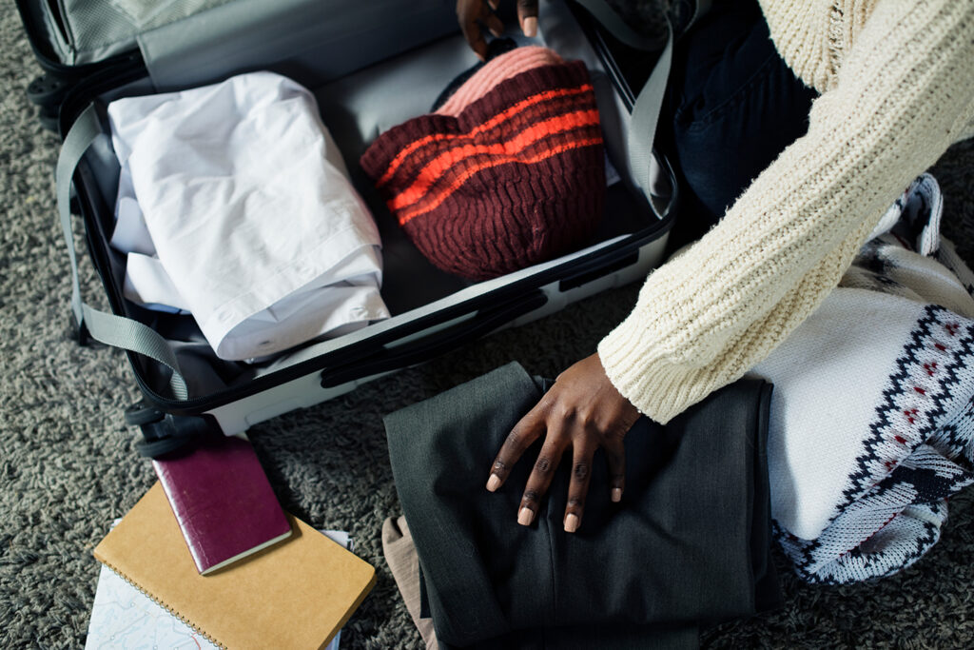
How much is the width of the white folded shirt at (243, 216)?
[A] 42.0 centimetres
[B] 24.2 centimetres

B

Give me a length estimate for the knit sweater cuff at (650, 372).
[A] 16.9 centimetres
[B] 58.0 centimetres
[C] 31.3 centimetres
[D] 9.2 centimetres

D

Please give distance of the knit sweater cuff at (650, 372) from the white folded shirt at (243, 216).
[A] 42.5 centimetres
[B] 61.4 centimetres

A

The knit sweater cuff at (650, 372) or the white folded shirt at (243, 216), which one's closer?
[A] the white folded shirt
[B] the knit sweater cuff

B

